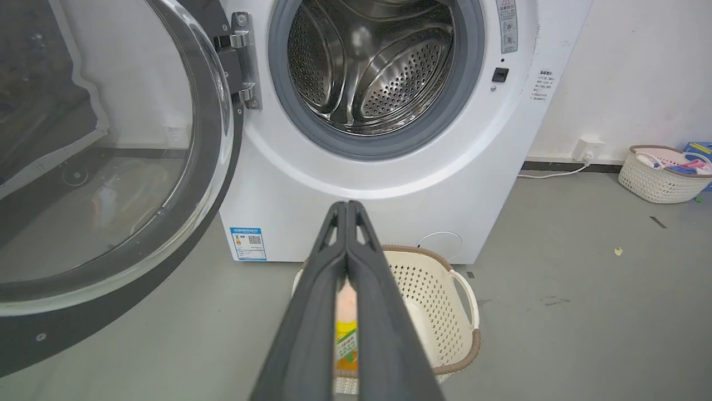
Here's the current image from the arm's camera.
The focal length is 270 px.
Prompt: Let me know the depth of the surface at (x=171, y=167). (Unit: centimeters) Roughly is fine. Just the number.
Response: 33

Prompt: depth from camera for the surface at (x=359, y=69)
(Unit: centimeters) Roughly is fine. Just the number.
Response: 77

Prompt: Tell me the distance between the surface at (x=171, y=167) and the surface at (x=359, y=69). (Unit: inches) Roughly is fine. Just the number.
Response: 24

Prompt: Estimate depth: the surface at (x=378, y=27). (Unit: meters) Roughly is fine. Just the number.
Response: 0.72

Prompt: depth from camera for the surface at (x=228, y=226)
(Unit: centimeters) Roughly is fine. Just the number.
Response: 59

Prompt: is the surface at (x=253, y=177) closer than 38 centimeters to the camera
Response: No.

